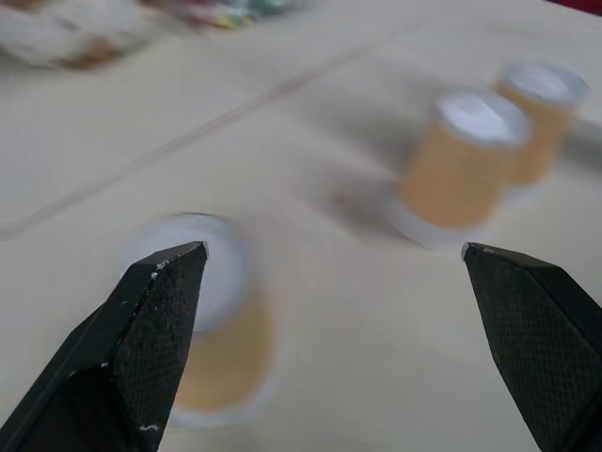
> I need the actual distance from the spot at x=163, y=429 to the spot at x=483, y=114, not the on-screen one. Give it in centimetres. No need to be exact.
Roughly 22 cm
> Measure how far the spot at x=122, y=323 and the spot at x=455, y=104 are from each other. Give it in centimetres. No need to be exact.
Roughly 22 cm
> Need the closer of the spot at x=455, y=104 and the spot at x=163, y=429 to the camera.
The spot at x=163, y=429
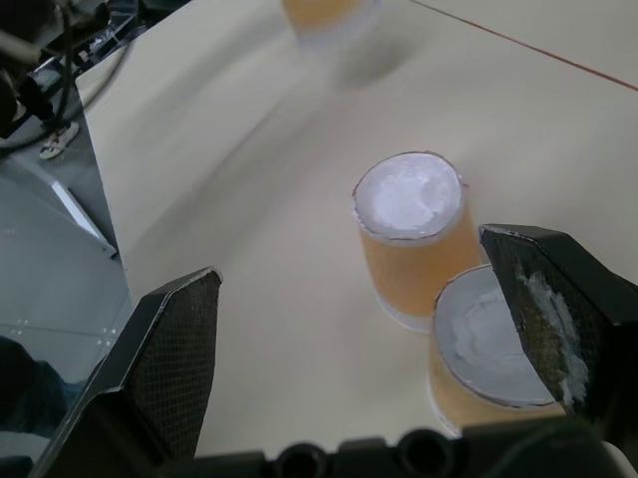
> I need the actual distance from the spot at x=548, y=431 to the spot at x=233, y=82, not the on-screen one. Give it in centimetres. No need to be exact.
Roughly 48 cm
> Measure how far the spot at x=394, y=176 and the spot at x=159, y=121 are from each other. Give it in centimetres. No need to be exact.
Roughly 36 cm
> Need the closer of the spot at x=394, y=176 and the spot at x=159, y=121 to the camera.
The spot at x=394, y=176
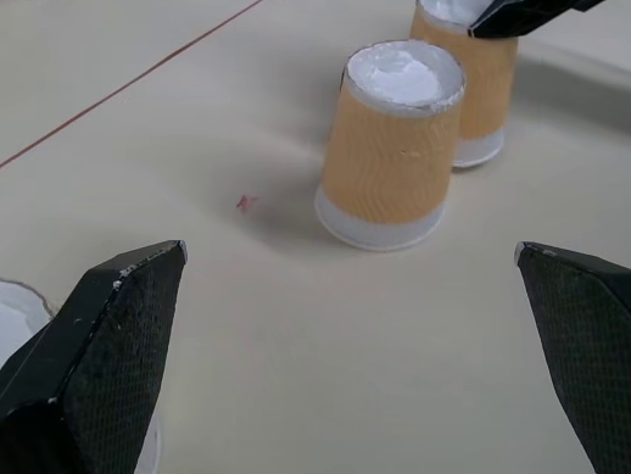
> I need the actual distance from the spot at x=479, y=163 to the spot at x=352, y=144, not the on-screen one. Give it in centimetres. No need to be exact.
Roughly 11 cm
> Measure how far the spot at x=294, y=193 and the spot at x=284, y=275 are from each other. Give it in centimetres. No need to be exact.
Roughly 5 cm
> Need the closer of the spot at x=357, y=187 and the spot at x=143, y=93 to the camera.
The spot at x=357, y=187
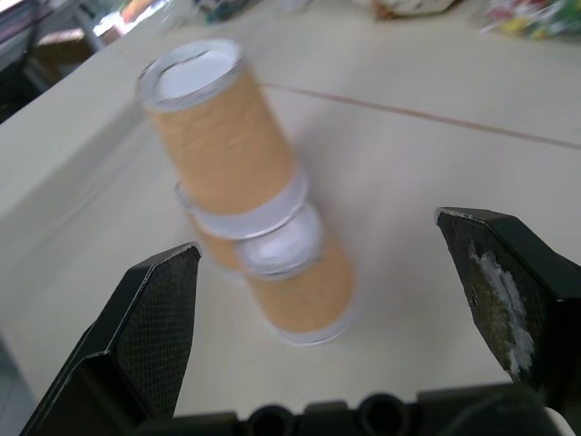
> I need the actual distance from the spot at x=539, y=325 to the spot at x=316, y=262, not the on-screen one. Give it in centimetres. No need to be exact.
Roughly 12 cm
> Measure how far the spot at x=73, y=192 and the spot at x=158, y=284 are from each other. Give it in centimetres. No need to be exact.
Roughly 41 cm
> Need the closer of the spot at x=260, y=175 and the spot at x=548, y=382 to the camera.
The spot at x=548, y=382
